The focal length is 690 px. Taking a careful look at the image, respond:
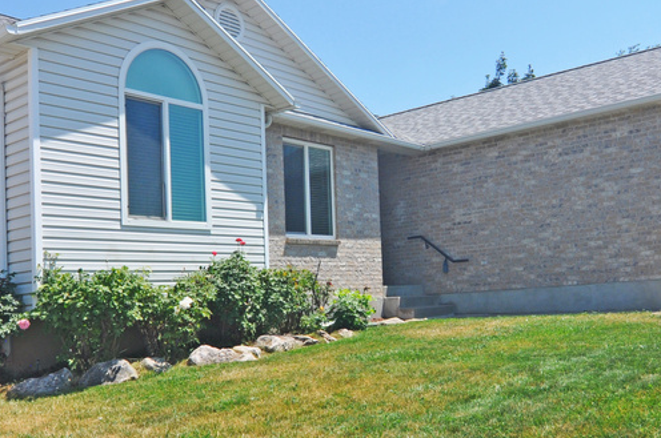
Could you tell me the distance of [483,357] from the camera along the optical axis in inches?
276

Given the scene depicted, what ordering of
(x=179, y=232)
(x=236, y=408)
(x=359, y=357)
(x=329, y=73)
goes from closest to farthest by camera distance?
(x=236, y=408), (x=359, y=357), (x=179, y=232), (x=329, y=73)

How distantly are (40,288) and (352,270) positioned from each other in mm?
6297

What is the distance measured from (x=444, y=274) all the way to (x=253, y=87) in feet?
20.4

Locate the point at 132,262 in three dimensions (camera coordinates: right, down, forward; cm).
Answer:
(-267, 61, 952)

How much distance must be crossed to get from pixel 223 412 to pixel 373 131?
373 inches

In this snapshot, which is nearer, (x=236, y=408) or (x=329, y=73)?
(x=236, y=408)

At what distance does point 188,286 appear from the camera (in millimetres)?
9243

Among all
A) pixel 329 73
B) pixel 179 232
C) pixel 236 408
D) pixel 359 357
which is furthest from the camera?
pixel 329 73

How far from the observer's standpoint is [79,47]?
942 centimetres

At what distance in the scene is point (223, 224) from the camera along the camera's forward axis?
35.3 feet

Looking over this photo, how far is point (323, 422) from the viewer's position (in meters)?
5.10

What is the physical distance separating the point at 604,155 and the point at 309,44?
6107 mm

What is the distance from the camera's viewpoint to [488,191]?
48.2 ft

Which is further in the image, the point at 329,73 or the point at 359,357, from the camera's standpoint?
the point at 329,73

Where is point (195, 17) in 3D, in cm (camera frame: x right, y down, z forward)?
(-200, -299, 1070)

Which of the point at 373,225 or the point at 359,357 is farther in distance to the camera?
the point at 373,225

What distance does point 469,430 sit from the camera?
14.7 ft

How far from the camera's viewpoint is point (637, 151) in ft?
42.1

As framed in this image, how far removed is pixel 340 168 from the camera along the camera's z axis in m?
13.6

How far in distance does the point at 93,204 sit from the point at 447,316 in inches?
311

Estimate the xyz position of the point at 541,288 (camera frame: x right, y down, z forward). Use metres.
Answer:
(4.29, 1.41, 13.70)

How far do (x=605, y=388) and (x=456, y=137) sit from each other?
10.3 m
